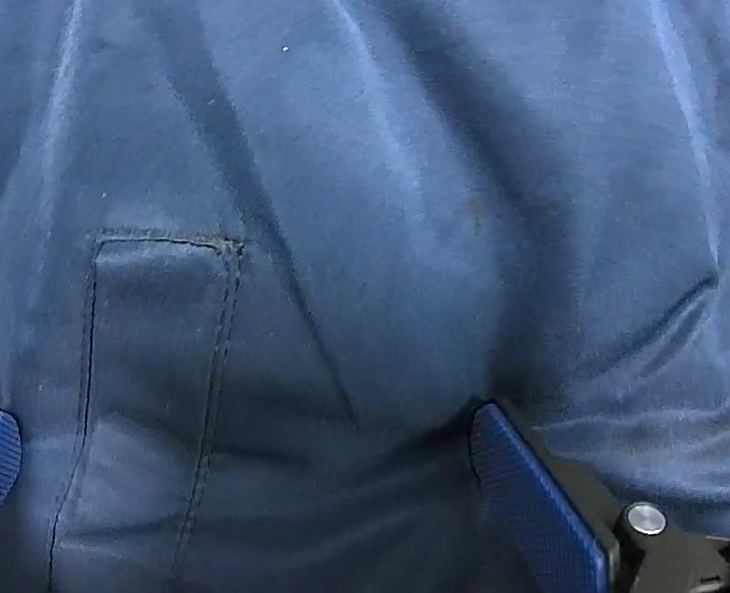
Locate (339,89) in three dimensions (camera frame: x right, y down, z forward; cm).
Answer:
(-0.5, -4.6, 11.9)

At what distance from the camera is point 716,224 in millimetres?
132

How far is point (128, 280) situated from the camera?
11.1cm

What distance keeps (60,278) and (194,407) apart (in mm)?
42

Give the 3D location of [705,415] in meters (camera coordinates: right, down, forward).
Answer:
(0.095, 0.034, 0.129)

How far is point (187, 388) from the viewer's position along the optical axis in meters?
0.115

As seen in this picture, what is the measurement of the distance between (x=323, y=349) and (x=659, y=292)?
89 mm

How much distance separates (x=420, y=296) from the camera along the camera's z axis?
0.122 meters

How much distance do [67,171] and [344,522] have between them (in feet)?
0.338

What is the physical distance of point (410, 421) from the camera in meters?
0.124

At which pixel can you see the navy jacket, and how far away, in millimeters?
[338, 43], 119 millimeters

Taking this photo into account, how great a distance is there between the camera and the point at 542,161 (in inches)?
4.96

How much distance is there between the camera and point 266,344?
0.382ft

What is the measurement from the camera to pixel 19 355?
0.109 m
